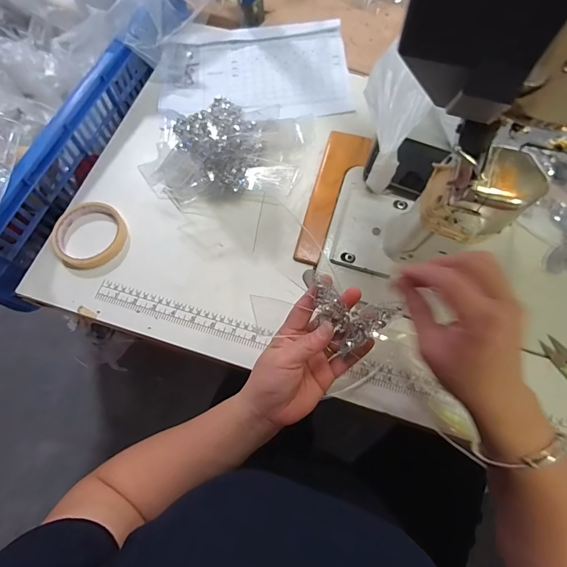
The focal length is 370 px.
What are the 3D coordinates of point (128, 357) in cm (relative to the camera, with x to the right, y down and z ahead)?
(-48.0, 23.1, 114.6)

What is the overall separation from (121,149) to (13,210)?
165 millimetres

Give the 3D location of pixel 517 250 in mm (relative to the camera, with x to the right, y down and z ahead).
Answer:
(280, -40, 442)

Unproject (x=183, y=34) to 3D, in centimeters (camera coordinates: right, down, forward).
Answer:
(-15.8, -39.3, 58.3)

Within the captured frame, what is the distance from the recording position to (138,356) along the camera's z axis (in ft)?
3.75

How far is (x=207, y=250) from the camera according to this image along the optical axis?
478 millimetres

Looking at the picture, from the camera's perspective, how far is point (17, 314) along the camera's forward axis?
120.9cm

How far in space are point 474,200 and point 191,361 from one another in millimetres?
989

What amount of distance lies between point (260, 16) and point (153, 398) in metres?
1.03

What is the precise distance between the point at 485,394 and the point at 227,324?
0.918 feet

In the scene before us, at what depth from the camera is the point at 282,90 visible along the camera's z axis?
0.58 m

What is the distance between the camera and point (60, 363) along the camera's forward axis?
1.18m

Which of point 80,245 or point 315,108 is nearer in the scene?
point 80,245

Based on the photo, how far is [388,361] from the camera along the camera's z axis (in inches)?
16.40

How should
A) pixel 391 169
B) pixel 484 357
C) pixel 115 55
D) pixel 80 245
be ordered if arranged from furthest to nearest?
pixel 115 55 > pixel 80 245 > pixel 391 169 > pixel 484 357

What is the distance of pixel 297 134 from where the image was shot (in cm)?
53.3

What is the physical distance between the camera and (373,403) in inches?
15.86

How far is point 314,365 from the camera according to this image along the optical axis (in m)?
0.36

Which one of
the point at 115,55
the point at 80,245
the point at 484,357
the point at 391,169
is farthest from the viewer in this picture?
the point at 115,55

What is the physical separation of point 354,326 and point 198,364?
0.86m

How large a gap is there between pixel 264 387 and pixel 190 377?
862 mm

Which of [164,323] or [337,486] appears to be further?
[337,486]

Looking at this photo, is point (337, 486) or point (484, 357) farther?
point (337, 486)
